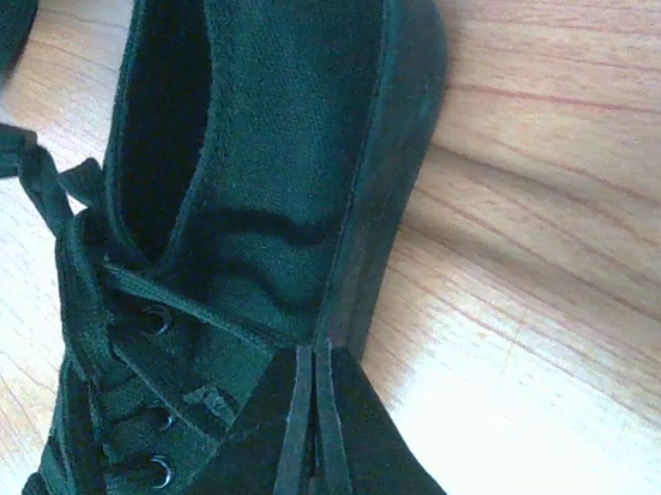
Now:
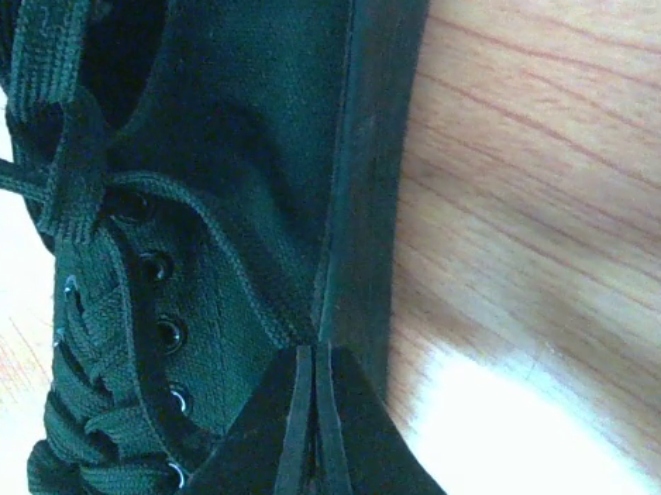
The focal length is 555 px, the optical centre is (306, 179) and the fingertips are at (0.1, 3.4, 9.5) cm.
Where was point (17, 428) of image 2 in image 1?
[6, 489]
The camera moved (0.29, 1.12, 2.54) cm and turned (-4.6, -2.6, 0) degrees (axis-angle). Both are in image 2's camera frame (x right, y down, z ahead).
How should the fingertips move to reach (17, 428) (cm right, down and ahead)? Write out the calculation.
In image 1: (6, 489)
Lens distortion: small
With the camera's turn undone = (6, 489) rotated by (4.6, 2.6, 0) degrees = (49, 427)
Shift in x = 49 − 17 = 32 px
Pixels from centre = 49 − 306 = -257 px
Depth = (focal length × move right − pixels from centre × move ahead) ÷ shift = (555 × 0.29 − (-257) × 2.54) ÷ 32 = (160.95 − (-652.78)) ÷ 32 = 813.73 ÷ 32 = 25.4 cm
Right of the camera ≈ -13.4 cm
Down from the camera ≈ 11.5 cm
Offset = (right, down, depth) − fingertips = (-13.4, 11.5, 25.4) − (0.1, 3.4, 9.5) = (-13.5, 8.1, 15.9) cm
Between the fingers? no
